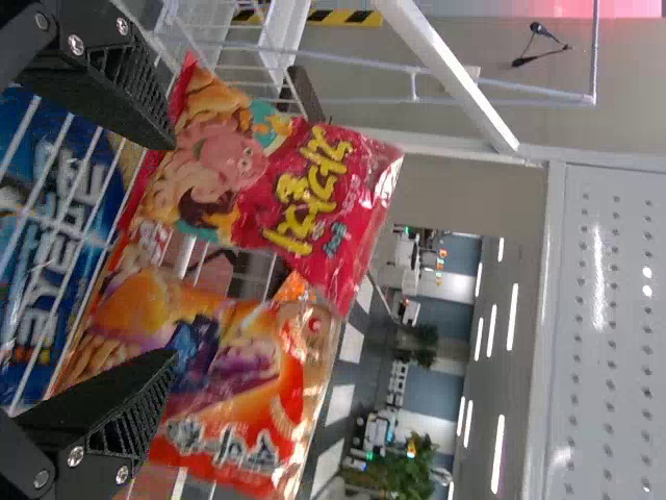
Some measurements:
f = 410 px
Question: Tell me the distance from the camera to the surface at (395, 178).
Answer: 39.4 centimeters

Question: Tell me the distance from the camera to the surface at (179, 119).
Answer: 35.0 centimeters

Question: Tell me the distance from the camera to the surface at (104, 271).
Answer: 32.3 centimeters

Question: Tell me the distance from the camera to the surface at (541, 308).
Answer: 34.1 centimeters

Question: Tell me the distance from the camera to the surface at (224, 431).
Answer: 29.5 centimeters

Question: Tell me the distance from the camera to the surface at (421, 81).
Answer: 161.1 centimeters

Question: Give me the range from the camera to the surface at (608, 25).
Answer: 148.0 centimeters

